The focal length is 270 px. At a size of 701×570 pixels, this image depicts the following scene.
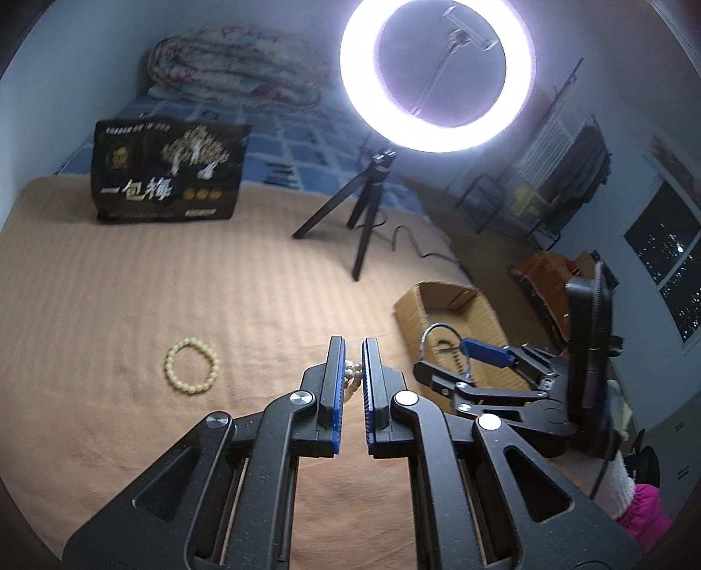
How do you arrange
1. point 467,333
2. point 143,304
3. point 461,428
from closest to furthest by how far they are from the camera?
point 461,428, point 143,304, point 467,333

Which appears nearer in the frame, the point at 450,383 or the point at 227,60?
the point at 450,383

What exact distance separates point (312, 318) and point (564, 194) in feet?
7.62

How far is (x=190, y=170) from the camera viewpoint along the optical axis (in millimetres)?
302

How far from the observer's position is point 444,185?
207.0 cm

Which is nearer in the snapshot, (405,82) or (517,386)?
(405,82)

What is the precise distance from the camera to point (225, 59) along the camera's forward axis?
2.052 feet

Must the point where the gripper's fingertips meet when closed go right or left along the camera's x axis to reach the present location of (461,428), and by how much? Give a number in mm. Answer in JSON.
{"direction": "right", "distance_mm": 33}

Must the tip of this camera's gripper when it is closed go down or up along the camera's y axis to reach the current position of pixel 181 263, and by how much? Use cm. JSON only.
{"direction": "up", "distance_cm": 5.1}

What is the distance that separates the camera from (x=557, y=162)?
5.096 ft

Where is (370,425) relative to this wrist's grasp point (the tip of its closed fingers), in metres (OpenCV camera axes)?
(0.006, 0.011, -0.057)

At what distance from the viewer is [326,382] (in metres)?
0.09

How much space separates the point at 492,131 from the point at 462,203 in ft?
6.16

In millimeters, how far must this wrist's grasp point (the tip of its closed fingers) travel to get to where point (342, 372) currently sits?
35

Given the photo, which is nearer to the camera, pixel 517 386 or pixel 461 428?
pixel 461 428

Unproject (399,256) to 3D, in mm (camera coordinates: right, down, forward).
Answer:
(95, -39, 525)

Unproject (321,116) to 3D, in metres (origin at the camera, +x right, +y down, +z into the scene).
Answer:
(-0.132, -0.715, 1.056)

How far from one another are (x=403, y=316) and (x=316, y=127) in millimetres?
837

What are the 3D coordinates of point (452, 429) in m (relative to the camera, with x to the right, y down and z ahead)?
(0.030, 0.045, 0.067)

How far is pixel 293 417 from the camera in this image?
0.231ft

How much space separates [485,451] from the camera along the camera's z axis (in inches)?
2.10

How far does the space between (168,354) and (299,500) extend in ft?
0.64

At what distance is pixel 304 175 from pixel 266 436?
627 mm

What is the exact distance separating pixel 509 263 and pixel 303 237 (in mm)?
1779

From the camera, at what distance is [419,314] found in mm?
338

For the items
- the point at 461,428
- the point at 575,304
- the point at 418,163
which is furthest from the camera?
the point at 418,163

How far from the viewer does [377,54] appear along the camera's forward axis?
22.7 centimetres
